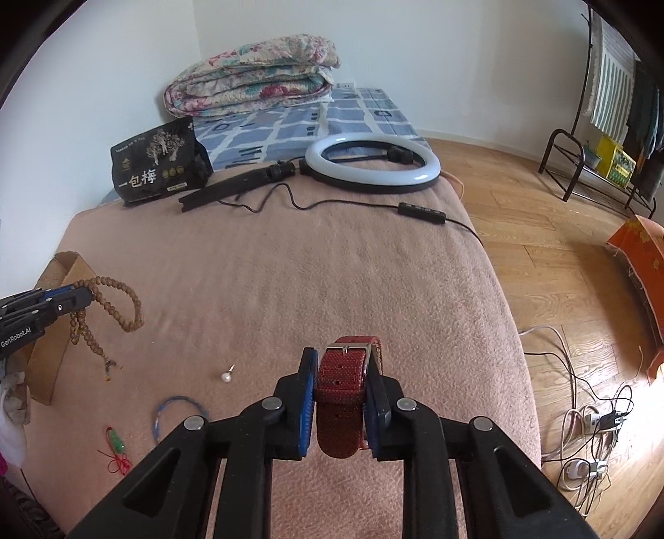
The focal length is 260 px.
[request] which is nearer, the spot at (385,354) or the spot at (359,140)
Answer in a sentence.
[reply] The spot at (385,354) is nearer the lens.
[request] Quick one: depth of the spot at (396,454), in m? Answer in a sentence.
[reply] I'd say 0.063 m.
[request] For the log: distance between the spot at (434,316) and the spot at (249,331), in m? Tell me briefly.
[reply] Looks like 0.185 m.
